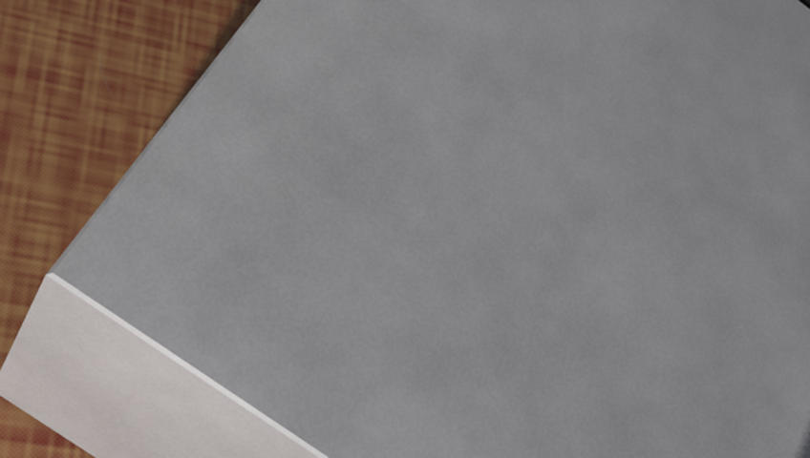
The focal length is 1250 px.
Which is at less depth: the spot at (723, 298) or the spot at (235, 10)?

the spot at (723, 298)

The spot at (280, 423) and the spot at (650, 381): which of them is farther from the lens?

the spot at (650, 381)

What's the camera depth reading for the spot at (621, 0), in mm?

approximately 334 millimetres

Range to the spot at (417, 176), in mm?

approximately 283 millimetres

